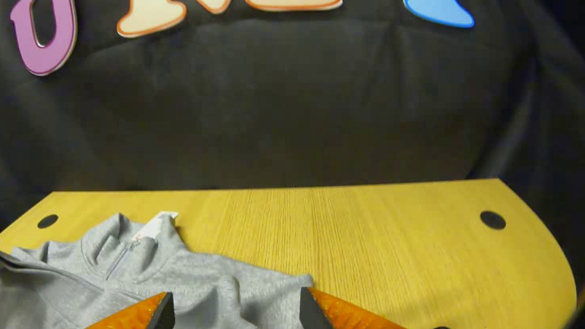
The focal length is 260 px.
- depth order the surface at column 348, row 89 vs the surface at column 206, row 169 - farther: the surface at column 206, row 169
- range to the surface at column 417, row 215: 37.2 cm
- line length the surface at column 345, row 200 to the surface at column 206, row 169: 25.1 cm
- estimated 3D distance, the surface at column 211, row 5 to the surface at column 417, row 215: 48.8 cm
- range to the surface at column 415, row 251: 30.0 cm
